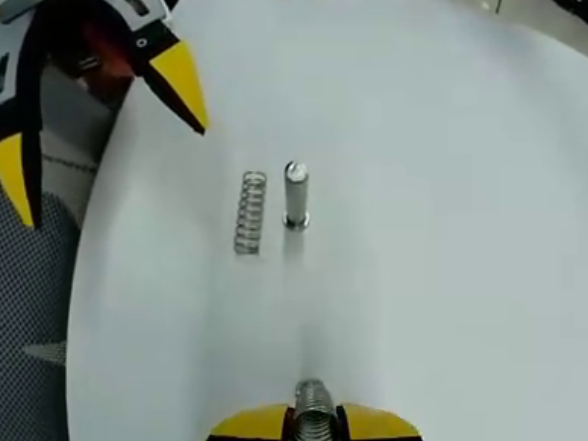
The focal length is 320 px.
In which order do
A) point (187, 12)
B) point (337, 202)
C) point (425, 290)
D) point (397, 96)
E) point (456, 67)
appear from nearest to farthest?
1. point (425, 290)
2. point (337, 202)
3. point (397, 96)
4. point (456, 67)
5. point (187, 12)

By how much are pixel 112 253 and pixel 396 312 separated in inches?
7.53

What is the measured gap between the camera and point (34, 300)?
181mm

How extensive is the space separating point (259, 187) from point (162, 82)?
0.097 metres

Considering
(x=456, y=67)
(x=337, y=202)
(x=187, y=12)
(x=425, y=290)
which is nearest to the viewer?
(x=425, y=290)

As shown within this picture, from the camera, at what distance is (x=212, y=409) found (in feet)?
0.510

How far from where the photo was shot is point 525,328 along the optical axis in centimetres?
17.1

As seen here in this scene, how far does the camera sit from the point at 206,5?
0.333 meters

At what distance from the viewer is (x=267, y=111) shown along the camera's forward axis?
245mm

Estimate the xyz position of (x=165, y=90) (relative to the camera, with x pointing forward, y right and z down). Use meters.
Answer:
(0.144, -0.064, -0.068)

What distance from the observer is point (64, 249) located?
0.705ft

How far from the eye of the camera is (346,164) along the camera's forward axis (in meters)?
0.223

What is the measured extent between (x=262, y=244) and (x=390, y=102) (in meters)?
0.162

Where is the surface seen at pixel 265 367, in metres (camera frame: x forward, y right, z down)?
(0.166, -0.016, 0.082)

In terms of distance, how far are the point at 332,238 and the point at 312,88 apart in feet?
0.448

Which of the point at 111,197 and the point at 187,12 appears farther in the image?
the point at 187,12

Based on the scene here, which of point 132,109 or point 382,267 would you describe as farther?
point 132,109

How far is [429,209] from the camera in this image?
0.208 m

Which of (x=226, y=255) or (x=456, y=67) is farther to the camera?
(x=456, y=67)

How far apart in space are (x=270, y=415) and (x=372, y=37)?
342mm

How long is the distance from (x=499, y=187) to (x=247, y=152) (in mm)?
196

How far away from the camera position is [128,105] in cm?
25.9

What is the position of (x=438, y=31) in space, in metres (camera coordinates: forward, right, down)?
(0.311, 0.168, -0.236)
